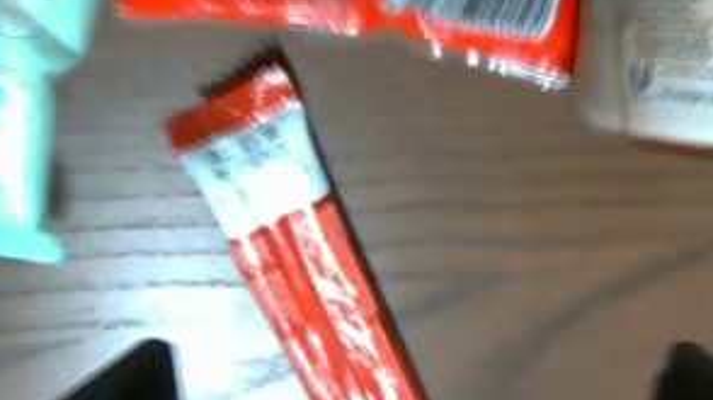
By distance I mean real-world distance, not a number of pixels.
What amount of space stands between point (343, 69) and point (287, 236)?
4.5 cm

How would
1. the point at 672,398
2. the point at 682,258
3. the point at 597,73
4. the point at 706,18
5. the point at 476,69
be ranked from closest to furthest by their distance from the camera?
the point at 672,398 < the point at 706,18 < the point at 597,73 < the point at 476,69 < the point at 682,258

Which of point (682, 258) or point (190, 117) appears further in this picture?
point (682, 258)

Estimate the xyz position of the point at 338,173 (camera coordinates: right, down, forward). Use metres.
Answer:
(-0.005, -0.007, 0.213)

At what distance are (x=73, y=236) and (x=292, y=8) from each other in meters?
0.081

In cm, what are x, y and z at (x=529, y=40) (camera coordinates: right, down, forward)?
(4.3, -3.9, 18.9)

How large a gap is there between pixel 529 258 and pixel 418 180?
0.045 meters

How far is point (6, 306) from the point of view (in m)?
0.207

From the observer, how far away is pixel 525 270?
0.237 meters

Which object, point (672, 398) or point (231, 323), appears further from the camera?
point (231, 323)

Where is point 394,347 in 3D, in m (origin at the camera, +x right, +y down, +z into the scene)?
(0.011, 0.041, 0.228)

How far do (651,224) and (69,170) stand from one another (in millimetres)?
168

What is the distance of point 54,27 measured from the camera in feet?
0.538

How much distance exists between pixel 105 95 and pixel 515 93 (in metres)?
0.108

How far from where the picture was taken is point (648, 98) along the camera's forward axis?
16.8 cm

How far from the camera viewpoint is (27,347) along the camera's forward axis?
0.212 meters

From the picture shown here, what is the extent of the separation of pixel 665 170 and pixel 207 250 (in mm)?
138

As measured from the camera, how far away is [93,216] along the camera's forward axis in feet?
0.668

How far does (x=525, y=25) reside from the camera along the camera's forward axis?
0.184 m

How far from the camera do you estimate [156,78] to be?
0.638ft

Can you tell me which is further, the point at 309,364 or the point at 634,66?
the point at 309,364

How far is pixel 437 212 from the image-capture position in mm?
224

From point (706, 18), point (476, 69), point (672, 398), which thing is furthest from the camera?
point (476, 69)
